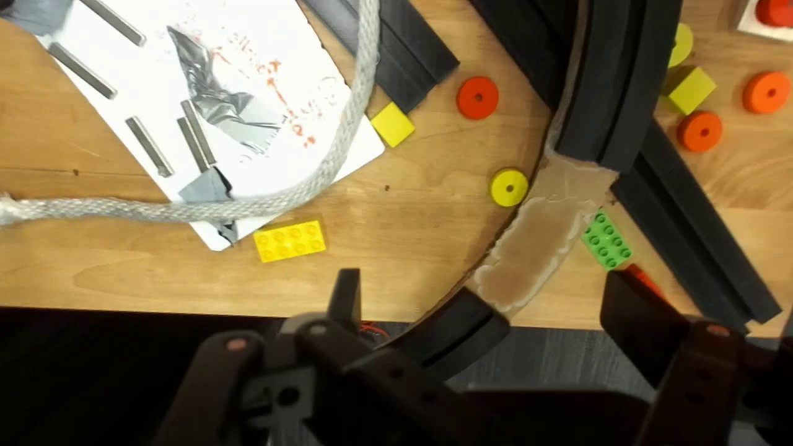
**Question:** the yellow brick at (289, 240) how wide
Report lengths in inches.
**Answer:** 1.3 in

**Question:** Depth-wise, which is further back, the white sheet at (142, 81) or the green brick at (608, 240)?
**Answer:** the green brick

**Question:** how big is the yellow brick at (289, 240) lengthwise
Report lengths in inches.
**Answer:** 2.7 in

**Question:** what depth is the yellow brick at (289, 240) at
Report lengths in inches.
**Answer:** 17.6 in

